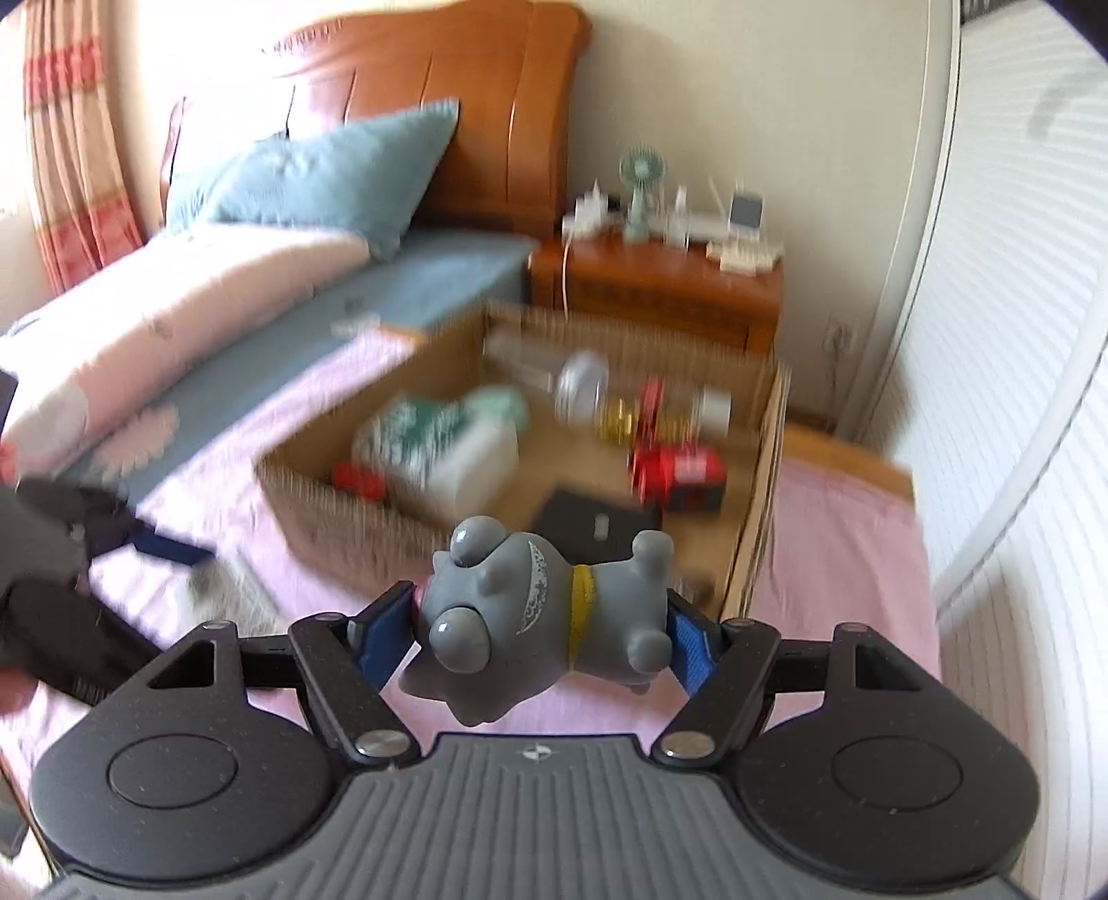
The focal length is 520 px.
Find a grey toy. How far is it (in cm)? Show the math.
Pixel: (510, 617)
Edges: (416, 616), (669, 637)
Apparent span = sqrt((669 - 416)^2 + (637 - 616)^2) = 254 px
Actual span: about 5.7 cm
Distance from the camera = focal length * actual span / apparent span = 520 * 5.7 / 254 = 11.7 cm
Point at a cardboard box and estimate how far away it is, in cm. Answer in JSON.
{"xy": [363, 545], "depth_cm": 23.5}
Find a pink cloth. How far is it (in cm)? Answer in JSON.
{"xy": [848, 548], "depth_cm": 30.2}
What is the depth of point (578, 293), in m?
0.923
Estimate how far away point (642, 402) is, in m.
0.340
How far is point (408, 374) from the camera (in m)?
0.358
